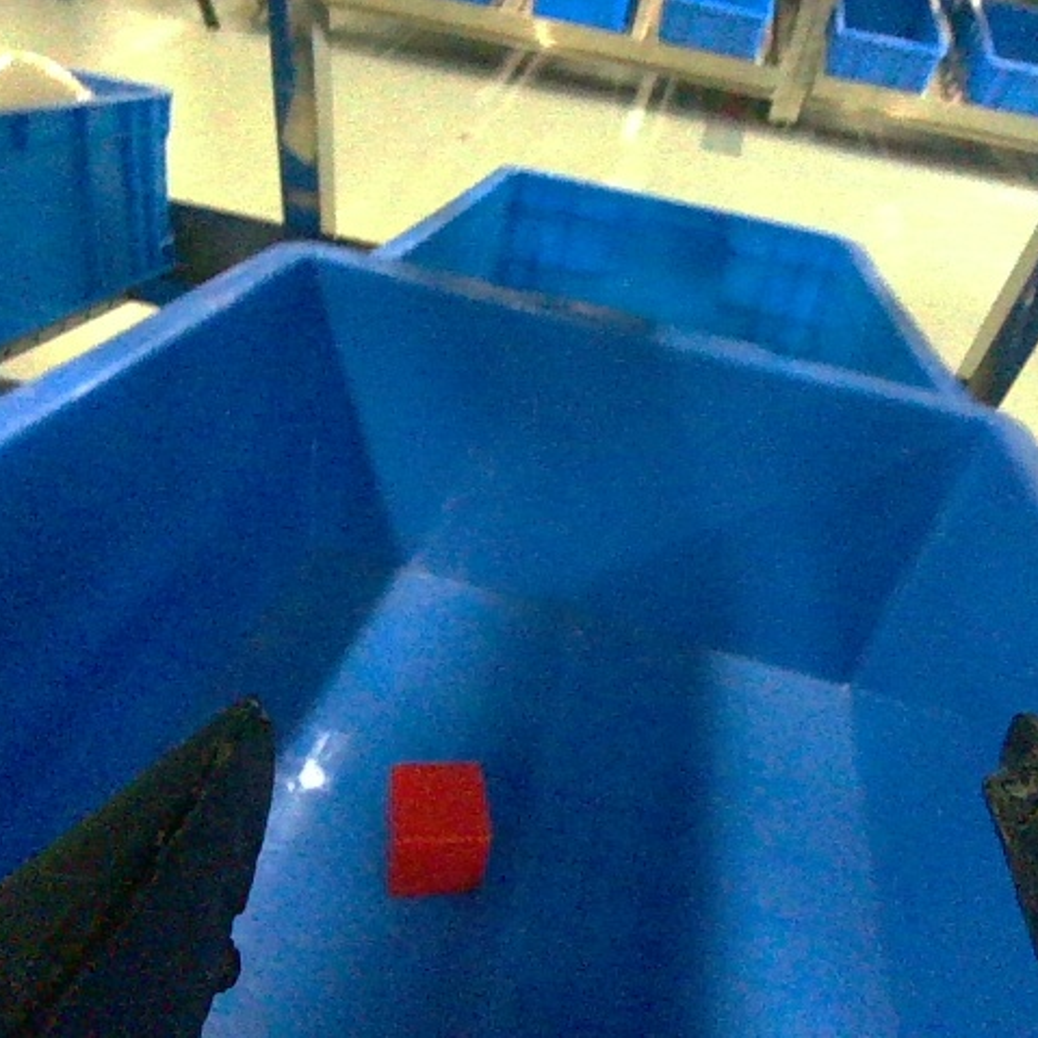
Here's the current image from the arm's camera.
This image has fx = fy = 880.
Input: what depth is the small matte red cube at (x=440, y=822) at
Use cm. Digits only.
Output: 32.4
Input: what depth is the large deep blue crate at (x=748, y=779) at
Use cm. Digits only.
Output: 41.8
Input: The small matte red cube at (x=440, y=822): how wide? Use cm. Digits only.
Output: 3.6
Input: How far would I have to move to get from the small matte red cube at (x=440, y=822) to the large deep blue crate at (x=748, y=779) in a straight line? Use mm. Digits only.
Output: 164
